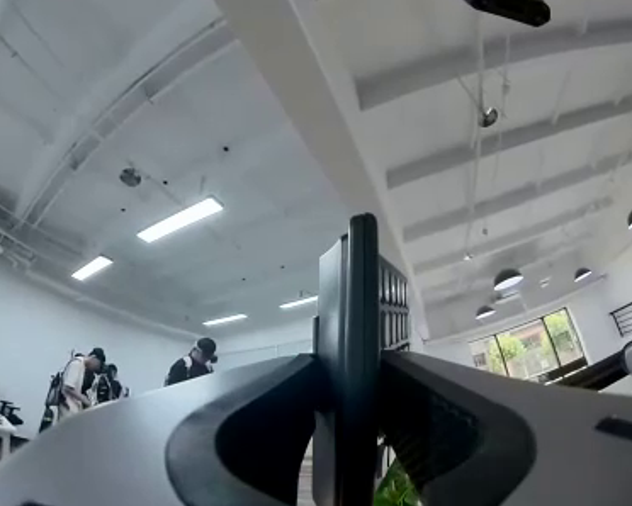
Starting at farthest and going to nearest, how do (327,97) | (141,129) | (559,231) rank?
(559,231)
(141,129)
(327,97)

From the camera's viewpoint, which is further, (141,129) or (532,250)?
(532,250)

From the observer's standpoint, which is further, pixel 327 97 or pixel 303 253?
pixel 303 253

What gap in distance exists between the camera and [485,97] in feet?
7.711

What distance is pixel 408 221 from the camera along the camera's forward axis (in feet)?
14.976

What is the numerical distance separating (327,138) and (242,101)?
1767mm

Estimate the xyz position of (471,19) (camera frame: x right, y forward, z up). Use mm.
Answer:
(1427, 1597, 2212)

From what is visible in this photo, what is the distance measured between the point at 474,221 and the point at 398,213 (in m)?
1.626

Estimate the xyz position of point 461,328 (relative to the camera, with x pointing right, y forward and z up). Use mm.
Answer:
(4074, 6532, -2230)

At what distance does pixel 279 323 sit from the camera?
6551 millimetres

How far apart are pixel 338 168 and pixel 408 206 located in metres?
3.258

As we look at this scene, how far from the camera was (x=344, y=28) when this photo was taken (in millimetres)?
1775

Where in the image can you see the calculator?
[352, 379]

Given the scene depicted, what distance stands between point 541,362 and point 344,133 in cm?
816.1

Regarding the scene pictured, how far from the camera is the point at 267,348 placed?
20.806 ft

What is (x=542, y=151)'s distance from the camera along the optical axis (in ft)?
10.002

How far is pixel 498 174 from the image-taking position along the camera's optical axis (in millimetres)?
3503

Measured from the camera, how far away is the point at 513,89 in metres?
2.250
